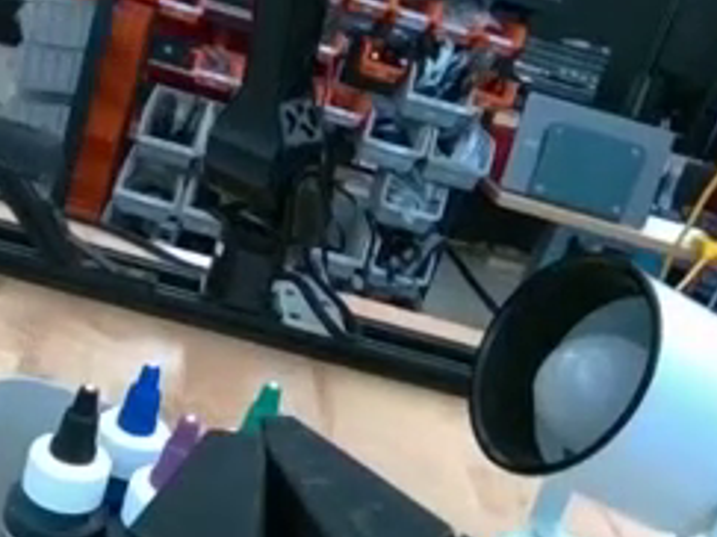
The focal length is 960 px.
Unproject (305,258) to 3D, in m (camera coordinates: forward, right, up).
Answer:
(0.758, -0.044, 0.008)

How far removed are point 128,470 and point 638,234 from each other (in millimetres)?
2141

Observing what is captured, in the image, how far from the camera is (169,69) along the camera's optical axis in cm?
238.3

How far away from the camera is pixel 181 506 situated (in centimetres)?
7.9

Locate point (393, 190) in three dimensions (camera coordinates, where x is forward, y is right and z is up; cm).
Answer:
(230.3, 7.1, 18.2)

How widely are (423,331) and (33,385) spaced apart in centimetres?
49.3

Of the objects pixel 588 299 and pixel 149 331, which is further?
pixel 149 331

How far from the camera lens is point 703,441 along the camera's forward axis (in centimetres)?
43.4

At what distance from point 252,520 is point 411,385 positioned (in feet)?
2.228

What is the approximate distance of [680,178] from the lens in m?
2.786

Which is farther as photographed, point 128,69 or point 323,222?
point 128,69

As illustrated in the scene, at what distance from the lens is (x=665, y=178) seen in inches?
95.93

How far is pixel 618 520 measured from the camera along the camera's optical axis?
0.646 m

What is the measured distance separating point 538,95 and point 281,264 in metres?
1.729

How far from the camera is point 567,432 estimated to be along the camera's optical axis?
0.473 metres

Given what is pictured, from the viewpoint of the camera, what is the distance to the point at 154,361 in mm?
634

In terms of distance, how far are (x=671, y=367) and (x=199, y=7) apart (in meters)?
2.168

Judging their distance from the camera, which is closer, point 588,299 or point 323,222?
point 588,299

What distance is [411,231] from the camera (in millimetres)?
2363

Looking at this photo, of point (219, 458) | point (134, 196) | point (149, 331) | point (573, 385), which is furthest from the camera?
point (134, 196)

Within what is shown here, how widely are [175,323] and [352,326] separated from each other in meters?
0.139

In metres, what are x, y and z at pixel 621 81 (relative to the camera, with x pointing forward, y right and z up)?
(4.840, 1.195, 0.878)

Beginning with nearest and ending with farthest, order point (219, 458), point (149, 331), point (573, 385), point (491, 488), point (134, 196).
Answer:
1. point (219, 458)
2. point (573, 385)
3. point (491, 488)
4. point (149, 331)
5. point (134, 196)
